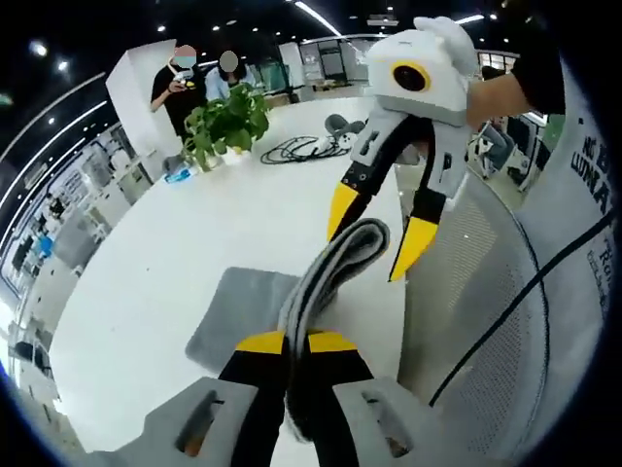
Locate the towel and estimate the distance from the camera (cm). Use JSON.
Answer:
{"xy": [330, 273], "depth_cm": 12.6}

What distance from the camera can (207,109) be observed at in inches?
22.06

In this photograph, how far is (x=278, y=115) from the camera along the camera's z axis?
1.256 m

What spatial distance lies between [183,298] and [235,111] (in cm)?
57.0

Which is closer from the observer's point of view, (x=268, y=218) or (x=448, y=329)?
(x=448, y=329)

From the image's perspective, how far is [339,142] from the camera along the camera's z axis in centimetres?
64.2

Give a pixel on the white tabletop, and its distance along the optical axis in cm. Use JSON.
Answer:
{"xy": [174, 264], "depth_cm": 42.5}

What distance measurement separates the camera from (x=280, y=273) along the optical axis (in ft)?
1.136

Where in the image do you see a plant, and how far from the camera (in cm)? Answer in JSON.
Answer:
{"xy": [229, 122], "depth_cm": 58.3}

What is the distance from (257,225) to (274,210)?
0.187ft

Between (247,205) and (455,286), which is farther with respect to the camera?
(247,205)

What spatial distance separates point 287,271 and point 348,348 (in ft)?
0.914

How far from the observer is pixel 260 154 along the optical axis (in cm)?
76.1

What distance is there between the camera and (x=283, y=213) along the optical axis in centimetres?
47.0

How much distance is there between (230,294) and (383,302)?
9.76 inches

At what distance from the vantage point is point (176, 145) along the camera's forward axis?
8.052 ft

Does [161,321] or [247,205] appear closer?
[161,321]

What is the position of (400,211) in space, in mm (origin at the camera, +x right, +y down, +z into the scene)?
(208, -55, 407)

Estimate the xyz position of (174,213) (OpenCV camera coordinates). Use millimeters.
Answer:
(-441, -80, 597)

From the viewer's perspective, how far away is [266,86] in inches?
58.19
